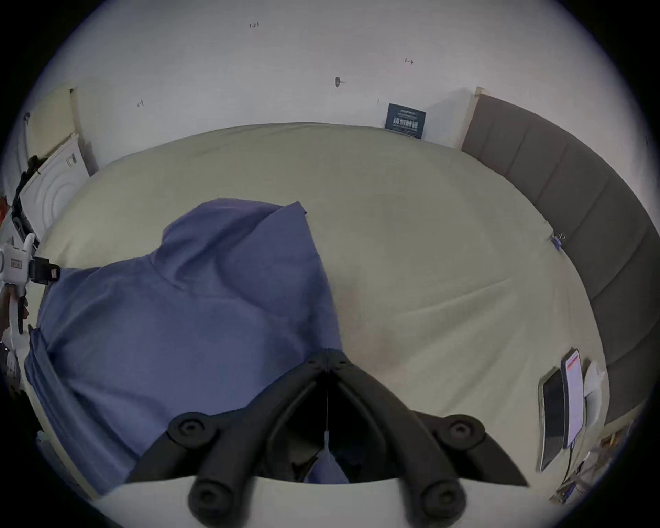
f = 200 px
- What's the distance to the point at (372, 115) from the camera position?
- 65.4 cm
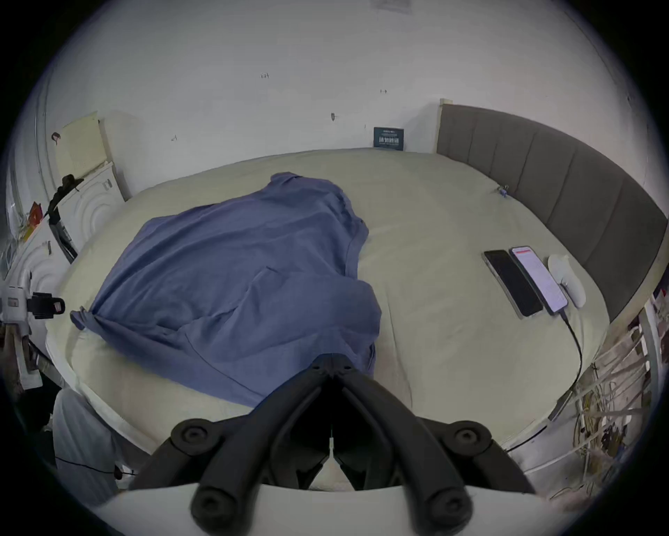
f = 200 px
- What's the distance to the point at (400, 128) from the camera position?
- 89.3 cm
